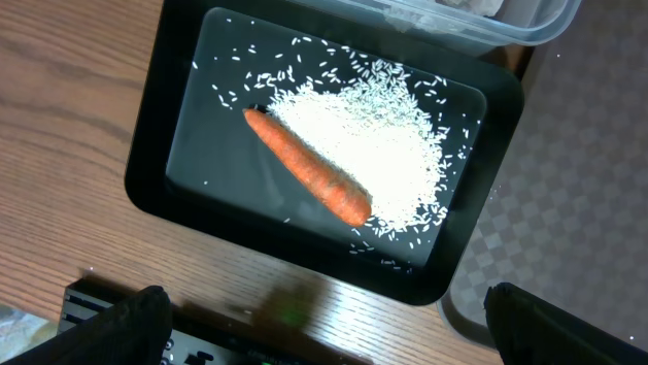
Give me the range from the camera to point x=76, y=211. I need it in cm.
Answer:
About 32.1 cm.
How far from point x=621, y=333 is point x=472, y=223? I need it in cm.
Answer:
About 17.1 cm.
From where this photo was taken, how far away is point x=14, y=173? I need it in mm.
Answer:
About 322 mm.
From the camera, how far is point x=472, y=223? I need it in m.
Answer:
About 0.260 m.
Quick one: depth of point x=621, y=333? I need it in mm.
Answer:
About 282 mm.
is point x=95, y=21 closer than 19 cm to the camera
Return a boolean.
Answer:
False
